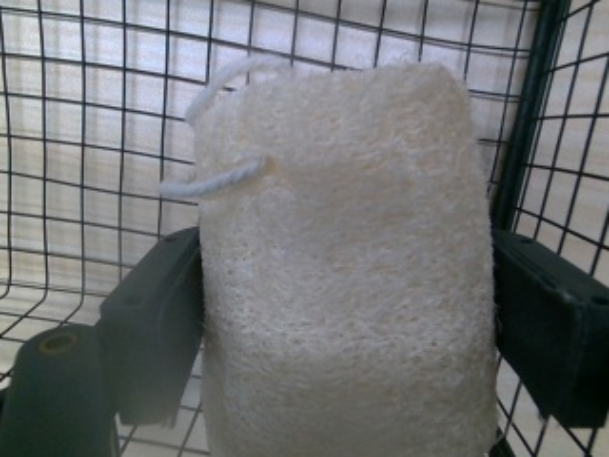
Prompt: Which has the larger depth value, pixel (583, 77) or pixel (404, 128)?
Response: Pixel (583, 77).

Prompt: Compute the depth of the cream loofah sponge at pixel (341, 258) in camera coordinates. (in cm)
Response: 7.1 cm.

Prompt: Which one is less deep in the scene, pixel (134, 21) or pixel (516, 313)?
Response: Pixel (516, 313).

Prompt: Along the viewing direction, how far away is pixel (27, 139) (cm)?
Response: 13.6 cm.

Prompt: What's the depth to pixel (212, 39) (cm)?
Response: 12.4 cm.

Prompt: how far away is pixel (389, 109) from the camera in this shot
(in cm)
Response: 6.8 cm.

